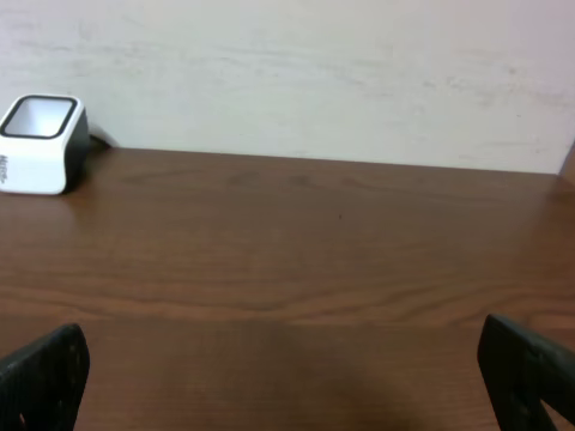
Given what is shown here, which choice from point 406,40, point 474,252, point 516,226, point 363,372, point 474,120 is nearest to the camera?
point 363,372

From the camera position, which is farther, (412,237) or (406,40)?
(406,40)

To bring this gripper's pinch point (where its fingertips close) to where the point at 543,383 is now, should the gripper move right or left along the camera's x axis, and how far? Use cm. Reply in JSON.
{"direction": "right", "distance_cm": 5.3}

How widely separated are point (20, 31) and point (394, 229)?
0.553 m

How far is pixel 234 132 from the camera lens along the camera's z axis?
60.0cm

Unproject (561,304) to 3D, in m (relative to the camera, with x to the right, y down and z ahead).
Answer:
(0.269, 0.088, 0.389)

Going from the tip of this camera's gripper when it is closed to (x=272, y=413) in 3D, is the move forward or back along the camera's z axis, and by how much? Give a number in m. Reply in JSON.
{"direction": "forward", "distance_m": 0.160}

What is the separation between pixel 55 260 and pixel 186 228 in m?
0.130

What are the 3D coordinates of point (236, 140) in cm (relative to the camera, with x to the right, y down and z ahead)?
(-8.0, -11.7, 60.7)

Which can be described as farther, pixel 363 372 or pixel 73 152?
pixel 73 152

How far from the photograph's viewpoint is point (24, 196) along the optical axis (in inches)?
17.52

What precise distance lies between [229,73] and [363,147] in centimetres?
24.1

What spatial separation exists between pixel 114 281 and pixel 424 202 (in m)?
0.407

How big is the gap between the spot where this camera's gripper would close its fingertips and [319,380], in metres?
0.208

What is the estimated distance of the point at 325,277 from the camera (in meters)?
0.383

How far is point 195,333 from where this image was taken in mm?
304

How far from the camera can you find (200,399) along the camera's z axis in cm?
25.7

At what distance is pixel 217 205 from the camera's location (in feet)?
1.570

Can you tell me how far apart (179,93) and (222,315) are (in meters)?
0.370

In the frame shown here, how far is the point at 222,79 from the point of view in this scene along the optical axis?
22.01 inches

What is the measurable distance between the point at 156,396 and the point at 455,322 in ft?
0.843

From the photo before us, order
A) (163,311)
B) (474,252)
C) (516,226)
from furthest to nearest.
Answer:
1. (516,226)
2. (474,252)
3. (163,311)

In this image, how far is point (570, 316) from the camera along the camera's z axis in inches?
14.82

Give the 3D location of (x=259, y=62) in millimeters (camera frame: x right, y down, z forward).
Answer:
(-40, -219, 553)

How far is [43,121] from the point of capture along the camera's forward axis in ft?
1.515

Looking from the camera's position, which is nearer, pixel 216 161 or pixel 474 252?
pixel 474 252

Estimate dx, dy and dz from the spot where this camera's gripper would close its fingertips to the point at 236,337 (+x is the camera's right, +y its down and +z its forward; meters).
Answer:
(-0.037, 0.062, 0.212)
